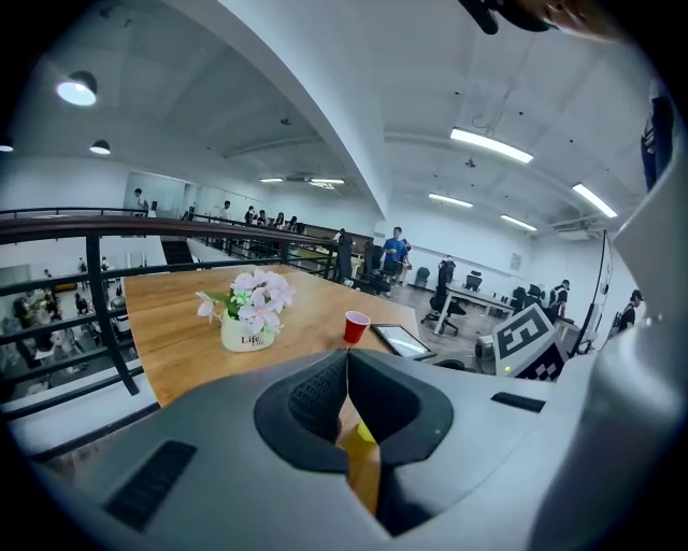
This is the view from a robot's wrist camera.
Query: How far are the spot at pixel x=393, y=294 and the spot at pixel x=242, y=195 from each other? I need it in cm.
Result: 638.8
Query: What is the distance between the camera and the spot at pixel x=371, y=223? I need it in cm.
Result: 535.9
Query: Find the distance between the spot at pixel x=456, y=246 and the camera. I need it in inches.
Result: 189.8
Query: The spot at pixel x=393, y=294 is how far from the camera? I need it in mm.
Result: 4151
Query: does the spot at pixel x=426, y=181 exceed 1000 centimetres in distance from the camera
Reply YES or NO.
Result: NO
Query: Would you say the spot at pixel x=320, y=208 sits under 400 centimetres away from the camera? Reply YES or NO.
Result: NO
